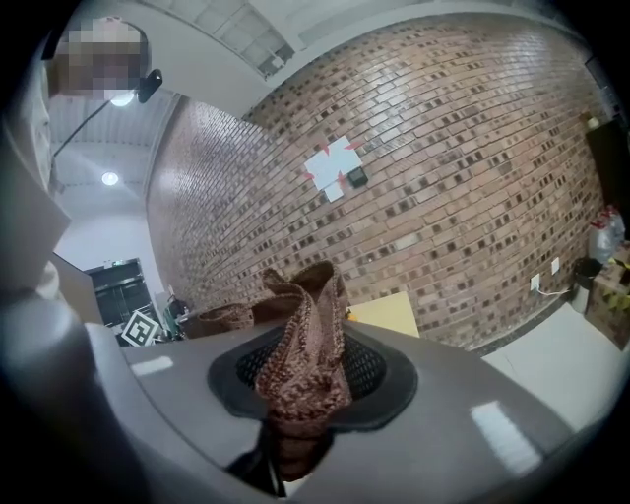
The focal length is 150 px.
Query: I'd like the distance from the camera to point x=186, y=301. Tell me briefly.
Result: Somewhere near 244.5 cm.
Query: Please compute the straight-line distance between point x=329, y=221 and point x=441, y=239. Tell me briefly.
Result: ~62.5 cm
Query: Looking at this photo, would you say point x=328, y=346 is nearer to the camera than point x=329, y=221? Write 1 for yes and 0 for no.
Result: 1
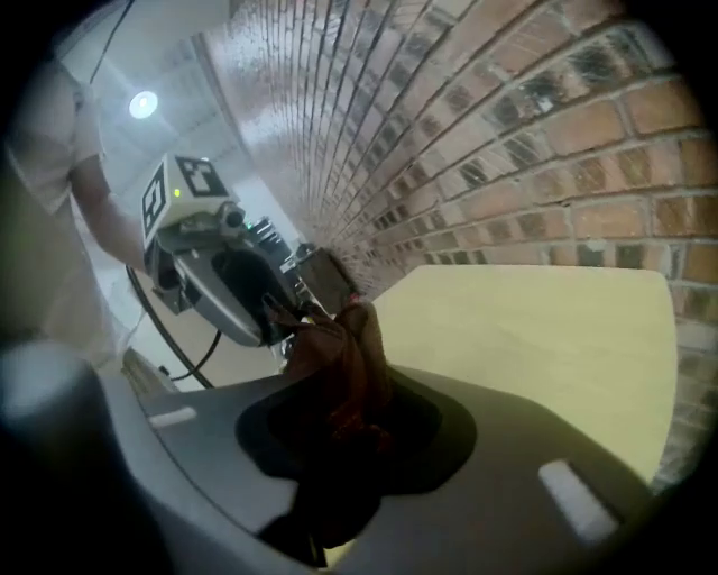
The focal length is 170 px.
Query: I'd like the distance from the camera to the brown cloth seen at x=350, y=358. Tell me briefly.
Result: Somewhere near 8.5 cm.
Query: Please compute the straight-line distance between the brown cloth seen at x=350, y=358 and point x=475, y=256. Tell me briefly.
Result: ~40.7 cm
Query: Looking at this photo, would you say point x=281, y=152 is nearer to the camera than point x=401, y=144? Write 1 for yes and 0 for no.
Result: 0
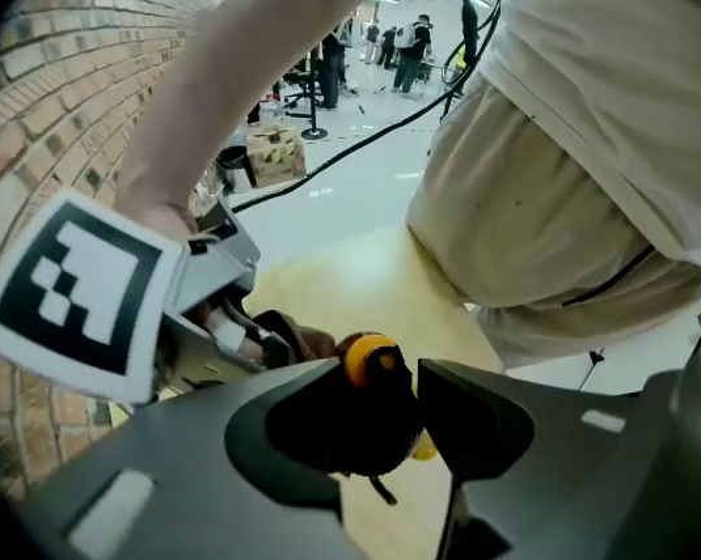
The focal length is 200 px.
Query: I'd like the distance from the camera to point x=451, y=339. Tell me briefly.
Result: Somewhere near 24.7 cm.
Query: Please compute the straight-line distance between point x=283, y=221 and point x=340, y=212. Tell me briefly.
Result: ~38.8 cm
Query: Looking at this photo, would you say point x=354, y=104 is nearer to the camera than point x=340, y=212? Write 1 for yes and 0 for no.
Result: 0
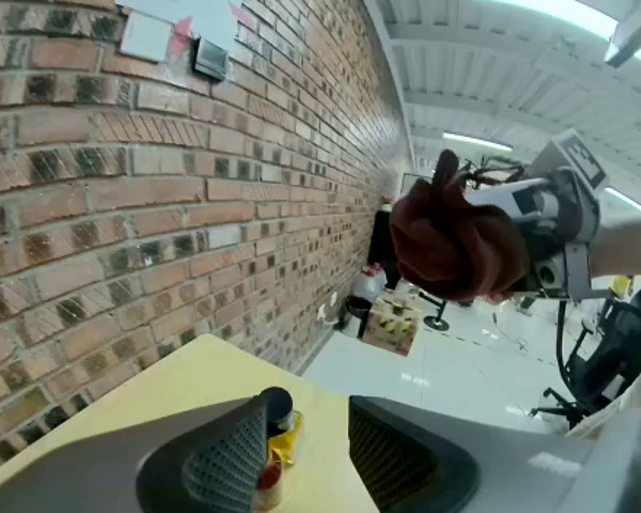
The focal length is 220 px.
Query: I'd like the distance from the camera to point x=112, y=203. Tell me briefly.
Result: Somewhere near 29.3 cm.
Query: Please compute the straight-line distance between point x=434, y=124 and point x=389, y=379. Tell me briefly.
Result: ~351.6 cm
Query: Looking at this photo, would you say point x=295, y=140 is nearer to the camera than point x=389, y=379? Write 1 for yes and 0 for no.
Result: 1
